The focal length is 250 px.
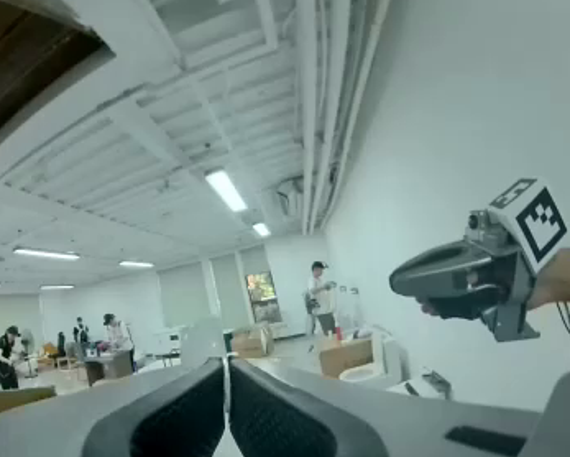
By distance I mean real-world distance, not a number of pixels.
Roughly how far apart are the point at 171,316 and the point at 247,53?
516.0 cm

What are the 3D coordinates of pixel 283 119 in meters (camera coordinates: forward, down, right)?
(2.172, -0.980, 0.014)

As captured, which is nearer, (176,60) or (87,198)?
(176,60)

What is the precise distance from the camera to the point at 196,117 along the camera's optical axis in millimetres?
1823

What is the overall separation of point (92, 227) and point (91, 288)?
2.328m

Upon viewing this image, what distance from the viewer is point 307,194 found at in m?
3.369

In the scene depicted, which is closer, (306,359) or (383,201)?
(383,201)

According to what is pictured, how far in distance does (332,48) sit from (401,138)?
2.552 feet

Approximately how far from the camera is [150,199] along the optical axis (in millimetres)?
2837

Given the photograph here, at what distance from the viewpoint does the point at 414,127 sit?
1.456 metres

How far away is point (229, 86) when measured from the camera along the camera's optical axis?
1589mm

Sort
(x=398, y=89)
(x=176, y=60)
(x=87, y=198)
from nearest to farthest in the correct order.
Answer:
1. (x=176, y=60)
2. (x=398, y=89)
3. (x=87, y=198)

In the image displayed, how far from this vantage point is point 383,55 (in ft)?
4.863

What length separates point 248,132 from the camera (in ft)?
7.235

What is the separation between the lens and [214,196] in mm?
2911

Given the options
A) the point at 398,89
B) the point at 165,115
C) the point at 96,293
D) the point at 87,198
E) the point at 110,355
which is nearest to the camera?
the point at 398,89

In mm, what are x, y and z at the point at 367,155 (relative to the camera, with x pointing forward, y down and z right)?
(2408, -696, 805)

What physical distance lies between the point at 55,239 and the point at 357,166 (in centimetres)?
443.8

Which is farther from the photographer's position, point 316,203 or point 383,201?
point 316,203

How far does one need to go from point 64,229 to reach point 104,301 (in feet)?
7.479

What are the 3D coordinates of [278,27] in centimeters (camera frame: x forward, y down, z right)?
(126.9, -118.8, 2.4)

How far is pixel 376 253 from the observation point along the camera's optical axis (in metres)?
2.759

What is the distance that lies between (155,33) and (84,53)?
0.468 m
